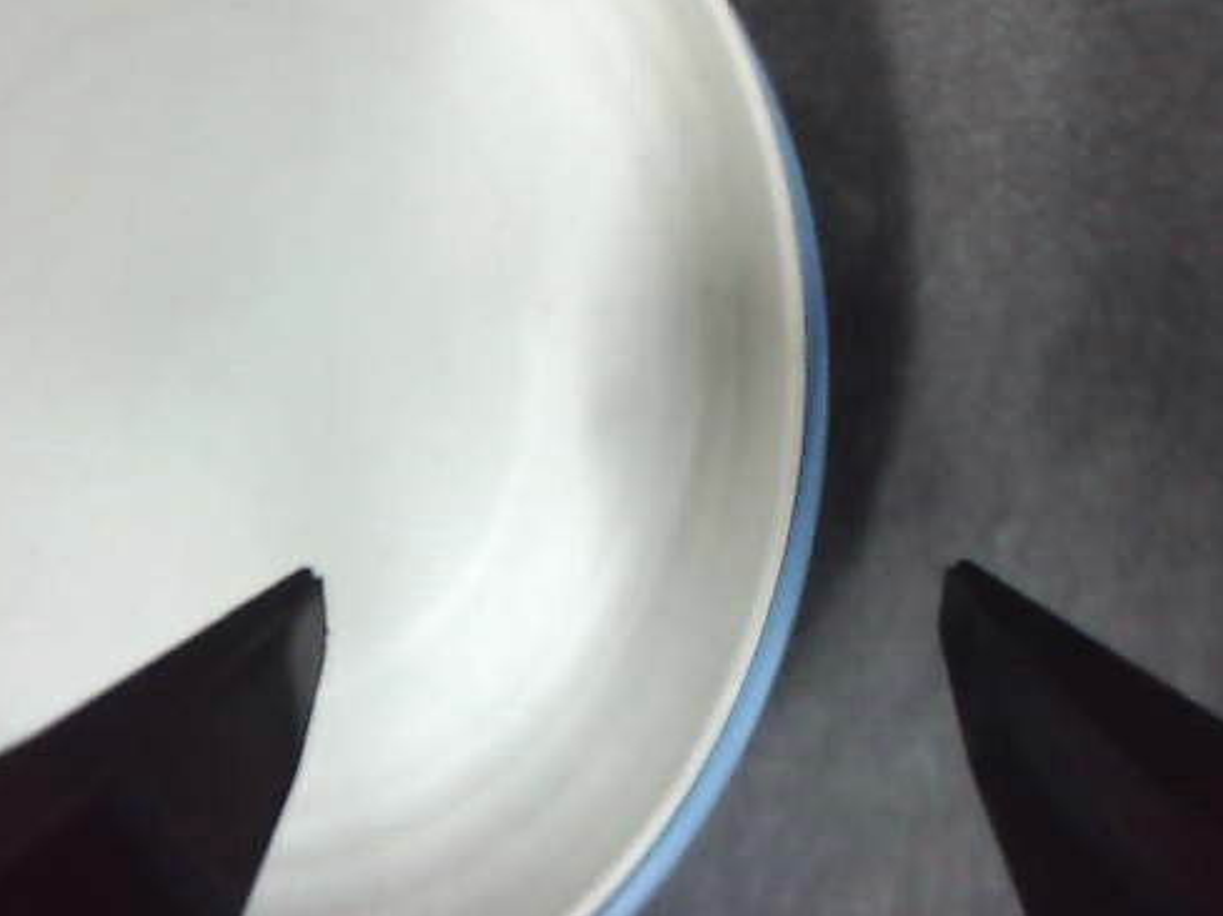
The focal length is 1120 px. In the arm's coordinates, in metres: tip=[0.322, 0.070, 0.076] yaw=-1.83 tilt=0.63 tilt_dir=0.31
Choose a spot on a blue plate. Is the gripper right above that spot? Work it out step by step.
Blue plate: pixel (809, 386)
Where the gripper would land: (723, 583)
Gap right in the picture ~ 0.012 m
Gap up in the picture ~ 0.027 m
Picture right, in the arm's axes = (cos(yaw), sin(yaw)) = (cos(-1.83), sin(-1.83)) = (-0.256, -0.967)
Picture up, in the arm's axes = (-sin(yaw), cos(yaw)) = (0.967, -0.256)
Move = gap right * picture right + gap up * picture up = 0.012 * (-0.256, -0.967) + 0.027 * (0.967, -0.256) = (0.023, -0.019) m
Target = tip + move = (0.322, 0.070) + (0.023, -0.019) = (0.345, 0.051) m
Distance to move = sqrt(0.023**2 + (-0.019)**2) = 0.030 m
Lined up (within 0.02 m)? 0.030 >= 0.02, so no
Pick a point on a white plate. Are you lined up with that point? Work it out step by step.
White plate: pixel (263, 289)
Where the gripper would land: (723, 583)
Gap right in the picture ~ -0.085 m
Gap up in the picture ~ 0.046 m
Picture right, in the arm's axes = (cos(yaw), sin(yaw)) = (cos(-1.83), sin(-1.83)) = (-0.256, -0.967)
Picture up, in the arm's axes = (-sin(yaw), cos(yaw)) = (0.967, -0.256)
Move = gap right * picture right + gap up * picture up = -0.085 * (-0.256, -0.967) + 0.046 * (0.967, -0.256) = (0.066, 0.070) m
Target = tip + move = (0.322, 0.070) + (0.066, 0.070) = (0.388, 0.140) m
Distance to move = sqrt(0.066**2 + 0.070**2) = 0.096 m
Lined up (within 0.02 m)? 0.096 >= 0.02, so no
